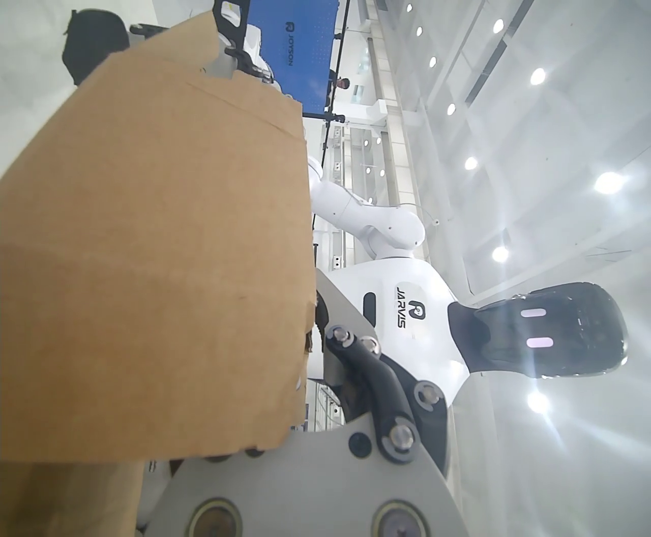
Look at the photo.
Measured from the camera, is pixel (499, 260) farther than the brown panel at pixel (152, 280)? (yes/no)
Yes.
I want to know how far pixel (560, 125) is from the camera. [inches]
The camera is 132.7 inches from pixel (560, 125).
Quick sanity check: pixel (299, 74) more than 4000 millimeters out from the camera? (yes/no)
No.
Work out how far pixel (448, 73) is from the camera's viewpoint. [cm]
Pixel (448, 73) sits about 517.4 centimeters away.
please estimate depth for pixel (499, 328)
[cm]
The depth is 43.6 centimeters.
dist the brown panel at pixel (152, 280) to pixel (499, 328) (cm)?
roughly 55.0 centimeters
